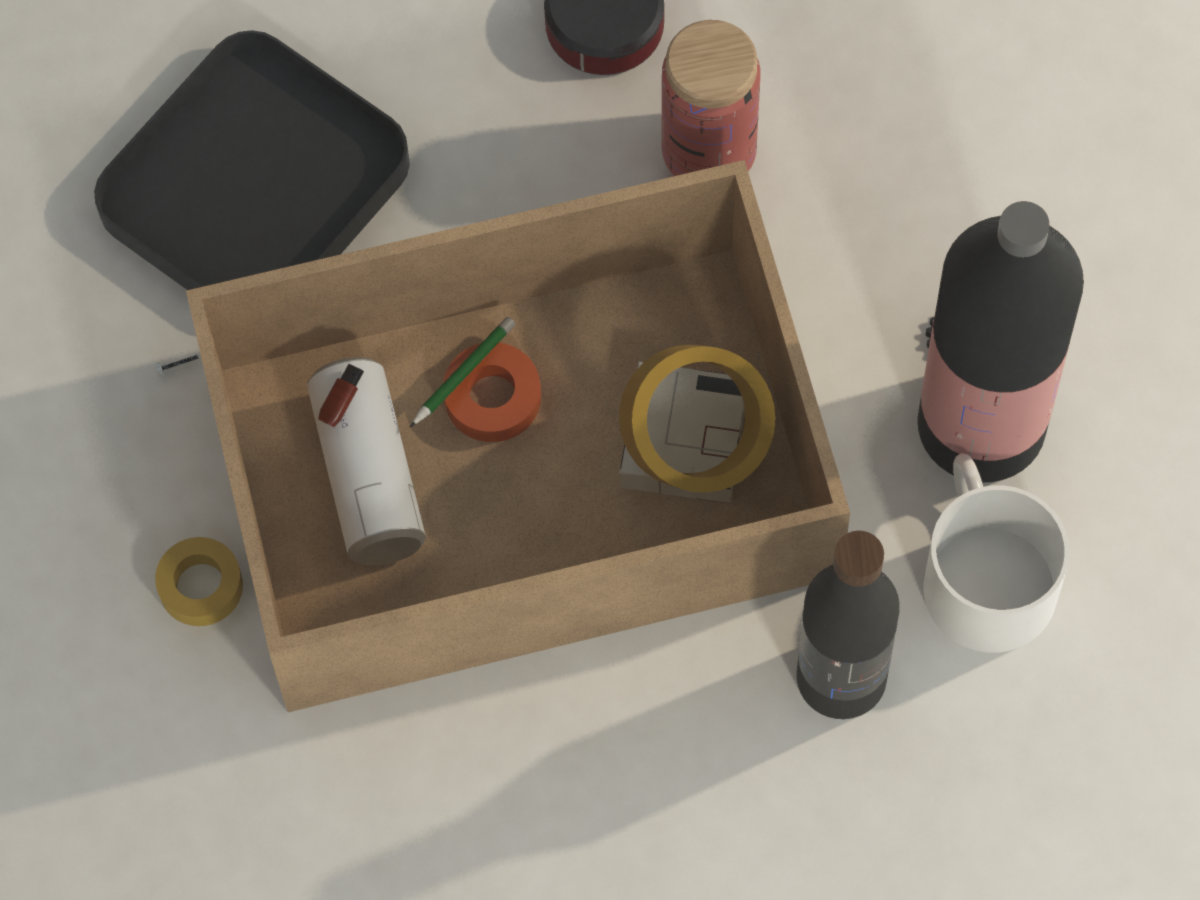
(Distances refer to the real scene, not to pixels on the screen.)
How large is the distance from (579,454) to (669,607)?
0.440ft

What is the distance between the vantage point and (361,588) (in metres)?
2.409

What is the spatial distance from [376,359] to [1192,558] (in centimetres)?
57.0

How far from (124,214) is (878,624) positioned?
641 millimetres

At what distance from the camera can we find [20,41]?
2574 mm

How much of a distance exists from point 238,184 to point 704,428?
0.381m

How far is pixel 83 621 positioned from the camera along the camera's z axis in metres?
2.406

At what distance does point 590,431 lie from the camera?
2.449 metres

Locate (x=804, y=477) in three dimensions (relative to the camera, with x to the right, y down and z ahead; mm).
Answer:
(137, 18, 2407)

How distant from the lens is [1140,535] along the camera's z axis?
241.8 centimetres

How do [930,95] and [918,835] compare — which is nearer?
[918,835]

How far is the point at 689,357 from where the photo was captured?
2348 millimetres

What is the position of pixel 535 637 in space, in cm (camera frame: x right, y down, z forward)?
(-4.2, 12.3, 236.6)

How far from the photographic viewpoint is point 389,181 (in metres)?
2.501

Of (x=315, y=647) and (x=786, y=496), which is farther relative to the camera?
(x=786, y=496)

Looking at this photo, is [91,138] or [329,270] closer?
[329,270]

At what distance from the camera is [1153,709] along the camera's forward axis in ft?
7.779
